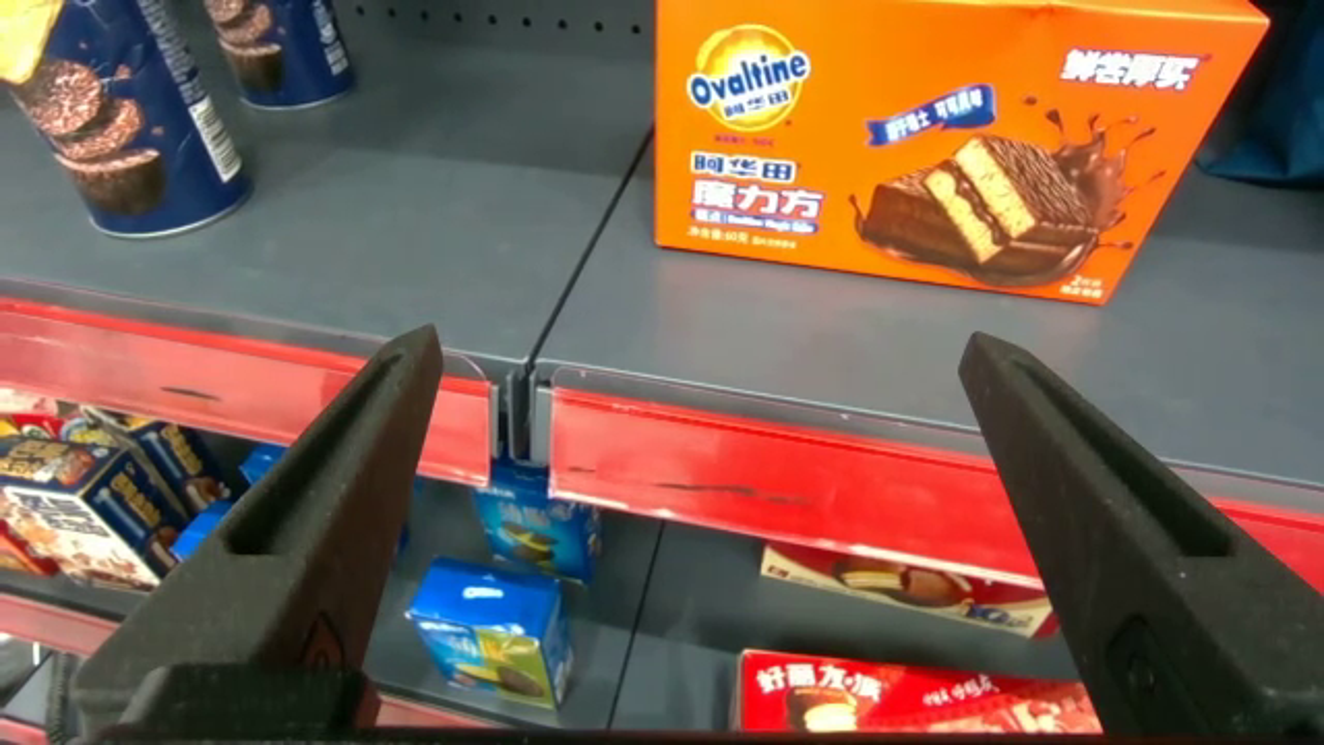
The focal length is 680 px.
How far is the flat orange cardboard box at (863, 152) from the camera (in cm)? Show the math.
True size ≈ 18.7 cm
Edge pixels: (656, 152), (1194, 152)
Size in the image = 1194 − 656 = 538 px
Distance = focal length × true size / size in the image = 680 × 18.7 / 538 = 23.6 cm
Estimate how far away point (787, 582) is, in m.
0.632
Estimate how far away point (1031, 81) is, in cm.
22.3
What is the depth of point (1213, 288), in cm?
27.5
